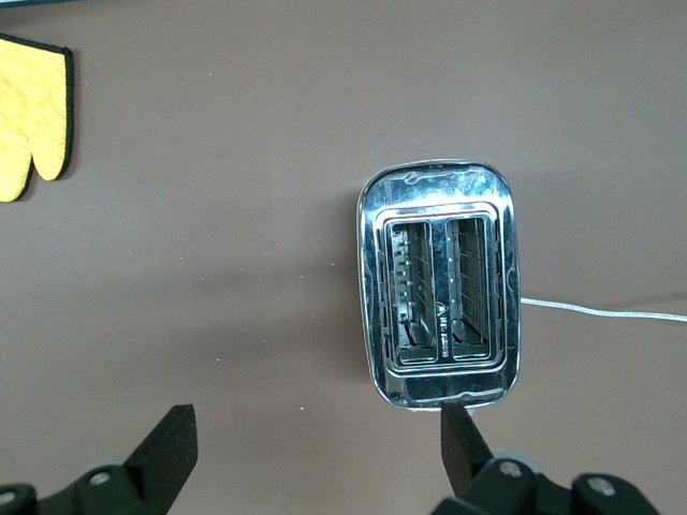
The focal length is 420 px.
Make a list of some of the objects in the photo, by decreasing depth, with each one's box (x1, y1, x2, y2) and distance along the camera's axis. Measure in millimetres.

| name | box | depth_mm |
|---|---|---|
| yellow oven mitt | [0, 33, 74, 202] | 570 |
| silver metal toaster | [357, 160, 521, 410] | 400 |

